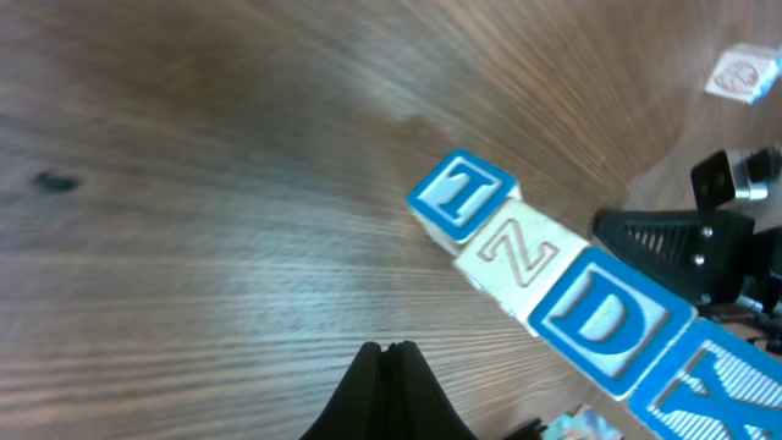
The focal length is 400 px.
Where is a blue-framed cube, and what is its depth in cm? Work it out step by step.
Location: (609, 318)
Endpoints: (572, 363), (645, 276)
Apparent span = √((645 − 572)² + (363 − 276)²) = 114 px
Physical span ≈ 3.0 cm
Depth = focal length × physical span ÷ apparent span = 400 × 3.0 ÷ 114 = 10.5 cm
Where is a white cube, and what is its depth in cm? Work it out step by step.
Location: (515, 260)
Endpoints: (495, 298), (545, 216)
Apparent span = √((545 − 495)² + (298 − 216)²) = 96 px
Physical span ≈ 3.0 cm
Depth = focal length × physical span ÷ apparent span = 400 × 3.0 ÷ 96 = 12.5 cm
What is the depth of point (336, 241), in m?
0.140
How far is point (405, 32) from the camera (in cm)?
11.3
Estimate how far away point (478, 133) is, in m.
0.157
